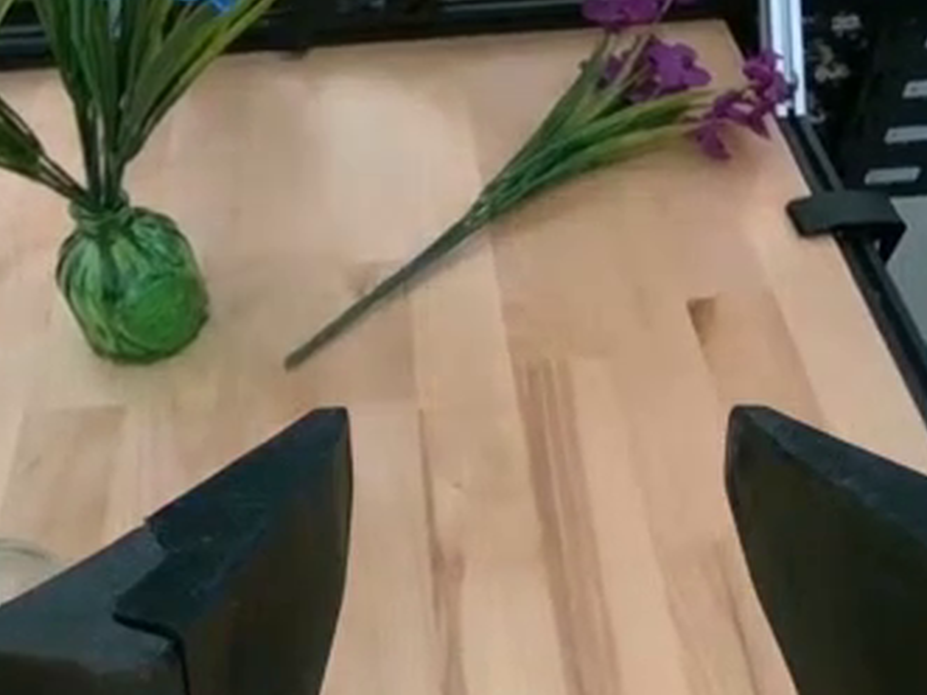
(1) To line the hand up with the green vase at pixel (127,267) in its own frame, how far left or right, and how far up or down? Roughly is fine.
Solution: The in-plane displacement from the gripper axis to the green vase at pixel (127,267) amounts to 16 cm left and 7 cm down.
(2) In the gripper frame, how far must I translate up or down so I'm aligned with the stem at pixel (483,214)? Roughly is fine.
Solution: For the arm to point straight at the stem at pixel (483,214), its up/down shift in the tool frame is 7 cm down.
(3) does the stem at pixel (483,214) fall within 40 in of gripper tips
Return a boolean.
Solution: true
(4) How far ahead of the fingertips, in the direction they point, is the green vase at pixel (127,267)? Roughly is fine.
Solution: Measured along the approach axis, the fingertips are short of the green vase at pixel (127,267) by 30 cm.
